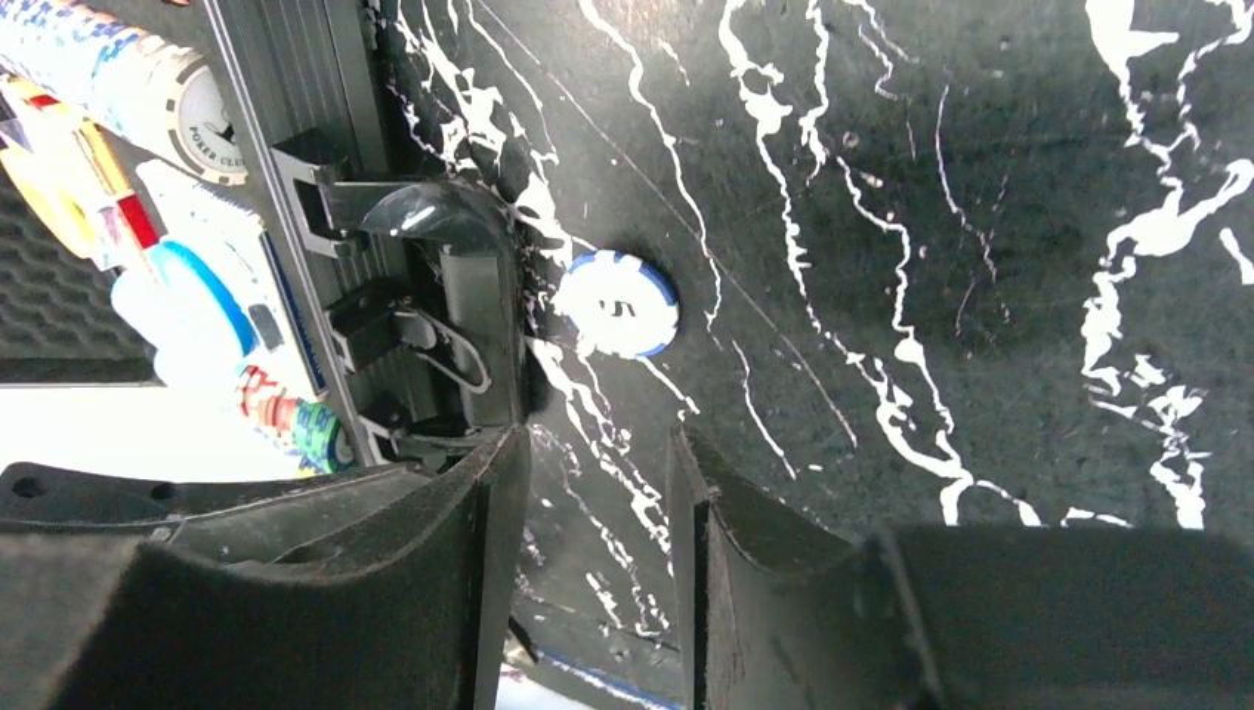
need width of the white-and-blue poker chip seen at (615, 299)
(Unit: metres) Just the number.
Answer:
0.041
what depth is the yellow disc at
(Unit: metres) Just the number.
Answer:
0.274
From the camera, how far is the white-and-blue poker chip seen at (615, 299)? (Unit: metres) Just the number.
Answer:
0.204
